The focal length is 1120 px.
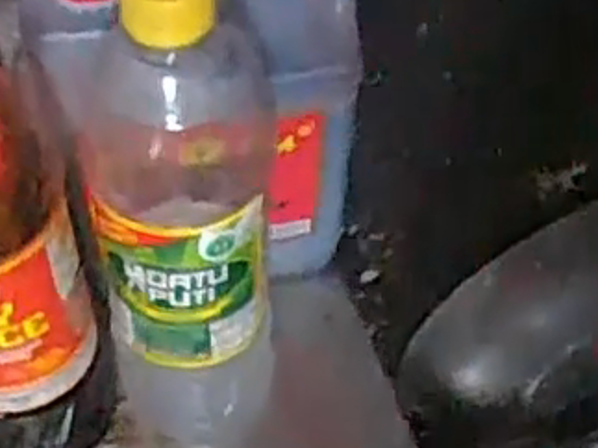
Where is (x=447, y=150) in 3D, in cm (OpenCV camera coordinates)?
(10.7, -5.2, 81.2)

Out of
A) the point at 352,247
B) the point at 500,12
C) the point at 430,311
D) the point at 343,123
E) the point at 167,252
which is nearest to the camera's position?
the point at 167,252

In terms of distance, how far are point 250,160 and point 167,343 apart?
96 millimetres

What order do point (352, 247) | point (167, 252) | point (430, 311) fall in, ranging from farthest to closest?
point (430, 311)
point (352, 247)
point (167, 252)

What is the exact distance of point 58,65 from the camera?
0.465 metres

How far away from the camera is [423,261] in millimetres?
917

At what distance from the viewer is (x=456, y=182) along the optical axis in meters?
0.846

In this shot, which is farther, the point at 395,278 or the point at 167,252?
the point at 395,278

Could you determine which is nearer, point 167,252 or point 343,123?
point 167,252

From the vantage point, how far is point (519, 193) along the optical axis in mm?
887

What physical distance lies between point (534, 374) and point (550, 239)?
172 millimetres

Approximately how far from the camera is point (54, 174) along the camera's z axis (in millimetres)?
464

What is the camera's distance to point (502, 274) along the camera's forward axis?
0.965 meters

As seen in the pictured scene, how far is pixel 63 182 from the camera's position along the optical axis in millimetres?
466

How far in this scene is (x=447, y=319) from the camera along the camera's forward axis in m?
1.000

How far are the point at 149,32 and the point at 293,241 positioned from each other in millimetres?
245

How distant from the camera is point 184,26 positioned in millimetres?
377

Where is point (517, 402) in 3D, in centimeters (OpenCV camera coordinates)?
(21.4, 17.5, 108.6)

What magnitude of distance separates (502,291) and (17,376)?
57.9 cm

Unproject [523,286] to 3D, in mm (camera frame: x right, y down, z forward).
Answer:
(196, 54, 977)

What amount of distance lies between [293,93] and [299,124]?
0.020 metres

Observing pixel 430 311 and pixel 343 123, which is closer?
pixel 343 123

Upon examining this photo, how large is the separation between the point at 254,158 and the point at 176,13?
163 mm
